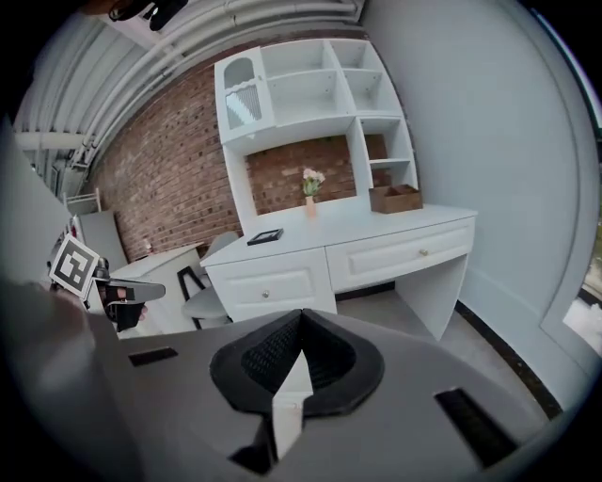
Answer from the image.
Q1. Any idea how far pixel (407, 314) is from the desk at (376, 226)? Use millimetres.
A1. 856

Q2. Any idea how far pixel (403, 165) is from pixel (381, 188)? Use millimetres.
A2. 295

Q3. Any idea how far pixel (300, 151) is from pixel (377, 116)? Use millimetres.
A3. 527

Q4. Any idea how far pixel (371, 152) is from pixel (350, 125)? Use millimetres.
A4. 242

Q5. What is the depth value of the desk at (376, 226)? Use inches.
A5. 16.5

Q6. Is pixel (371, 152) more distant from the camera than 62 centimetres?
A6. Yes

